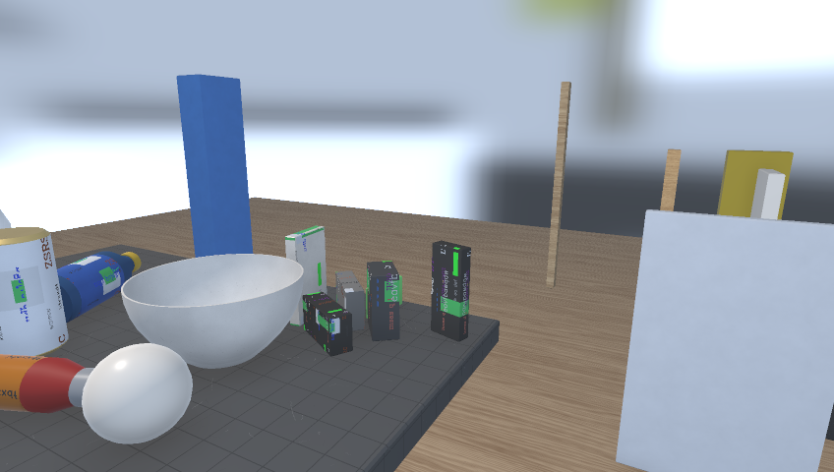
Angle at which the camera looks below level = 13 deg
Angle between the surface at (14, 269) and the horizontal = 90 deg
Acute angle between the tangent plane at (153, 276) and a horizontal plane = 85 deg
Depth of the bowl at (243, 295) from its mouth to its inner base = 7.8 centimeters
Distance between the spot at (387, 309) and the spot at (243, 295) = 17.1 centimeters
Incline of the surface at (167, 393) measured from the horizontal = 76 deg
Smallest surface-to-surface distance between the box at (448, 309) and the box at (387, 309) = 3.8 centimeters
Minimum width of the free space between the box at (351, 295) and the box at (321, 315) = 1.4 centimeters
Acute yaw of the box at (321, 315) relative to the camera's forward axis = 33 deg
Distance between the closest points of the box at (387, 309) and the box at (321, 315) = 2.7 centimeters
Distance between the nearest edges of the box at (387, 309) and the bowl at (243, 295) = 6.8 centimeters
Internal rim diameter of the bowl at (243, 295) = 16.0 centimeters
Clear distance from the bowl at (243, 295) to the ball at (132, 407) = 2.3 centimeters
